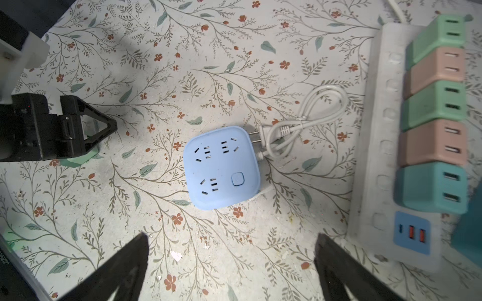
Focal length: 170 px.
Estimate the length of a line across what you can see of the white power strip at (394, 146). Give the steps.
Physical size ≈ 29.8 cm
Opposite edges: (394, 23), (394, 259)
Apparent size = 259 - 23 = 236 px
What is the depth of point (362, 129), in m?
0.236
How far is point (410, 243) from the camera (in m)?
0.180
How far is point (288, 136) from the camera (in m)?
0.256
